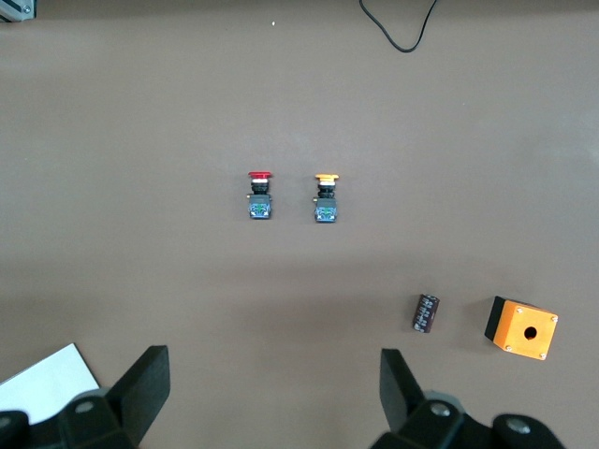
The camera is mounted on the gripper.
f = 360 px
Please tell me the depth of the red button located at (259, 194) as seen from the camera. around 616 mm
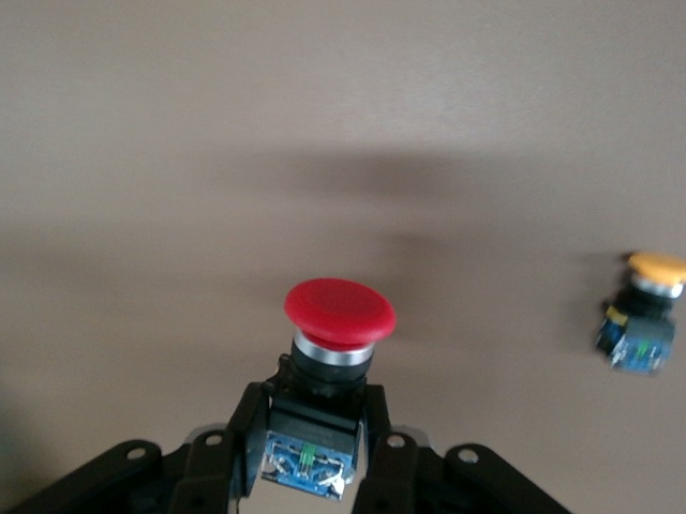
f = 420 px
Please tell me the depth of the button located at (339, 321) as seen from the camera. around 141 mm
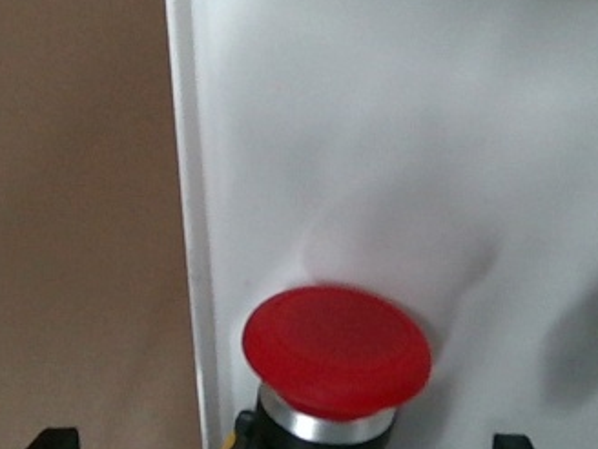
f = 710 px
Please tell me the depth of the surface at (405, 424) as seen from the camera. around 187 mm
